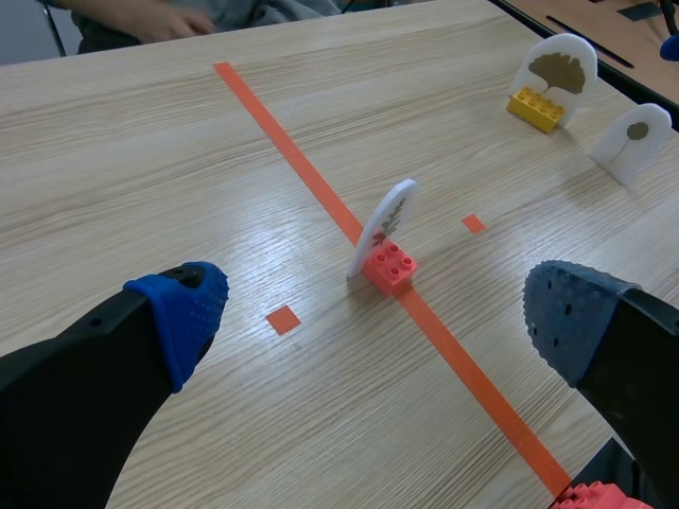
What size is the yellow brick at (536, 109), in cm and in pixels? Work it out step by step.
True size ≈ 6.5 cm
Edges: (512, 95), (557, 122)
Size in the image = √((557 - 512)² + (122 - 95)²) = 52 px
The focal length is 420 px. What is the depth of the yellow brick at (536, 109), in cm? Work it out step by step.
Depth = focal length × true size / size in the image = 420 × 6.5 / 52 = 52.5 cm
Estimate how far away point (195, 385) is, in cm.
28.1
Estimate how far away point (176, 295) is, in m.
0.09
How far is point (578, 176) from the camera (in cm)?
49.5
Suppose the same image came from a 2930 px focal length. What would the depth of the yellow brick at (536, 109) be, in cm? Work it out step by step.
Depth = focal length × true size / size in the image = 2930 × 6.5 / 52 = 366.2 cm
